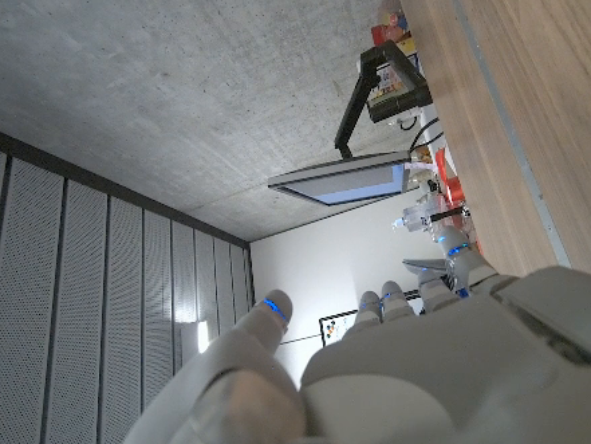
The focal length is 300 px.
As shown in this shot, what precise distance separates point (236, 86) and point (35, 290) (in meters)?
1.10

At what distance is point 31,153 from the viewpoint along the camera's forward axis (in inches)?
59.04

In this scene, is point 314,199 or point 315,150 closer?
point 314,199

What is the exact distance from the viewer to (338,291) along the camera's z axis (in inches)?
91.66

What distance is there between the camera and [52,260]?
4.714 ft

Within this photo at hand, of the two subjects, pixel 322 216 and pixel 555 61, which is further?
pixel 322 216

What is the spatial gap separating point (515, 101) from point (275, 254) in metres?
2.48

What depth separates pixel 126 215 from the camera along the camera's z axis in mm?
1804

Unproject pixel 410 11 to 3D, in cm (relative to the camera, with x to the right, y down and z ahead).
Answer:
(22.5, -37.1, 56.8)

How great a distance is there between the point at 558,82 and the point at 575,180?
5.7 cm

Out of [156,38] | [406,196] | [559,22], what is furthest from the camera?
[406,196]

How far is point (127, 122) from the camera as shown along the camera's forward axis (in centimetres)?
142.5

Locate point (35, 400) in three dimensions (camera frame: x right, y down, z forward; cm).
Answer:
(-95.0, 61.7, 123.4)

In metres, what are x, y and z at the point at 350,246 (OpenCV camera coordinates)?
(0.468, 0.186, 2.401)

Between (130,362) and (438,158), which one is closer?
(438,158)

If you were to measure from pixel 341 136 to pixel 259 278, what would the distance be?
1.87 metres

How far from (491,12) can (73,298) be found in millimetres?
1721

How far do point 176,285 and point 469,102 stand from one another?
192.6cm

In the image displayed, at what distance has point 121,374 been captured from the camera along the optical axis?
151.8cm

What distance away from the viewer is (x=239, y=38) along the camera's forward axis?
1.12 meters

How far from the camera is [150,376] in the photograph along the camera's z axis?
1.63 metres

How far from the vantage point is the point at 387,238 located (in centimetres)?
229.5

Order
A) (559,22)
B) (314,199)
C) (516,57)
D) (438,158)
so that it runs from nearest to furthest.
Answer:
(559,22), (516,57), (438,158), (314,199)
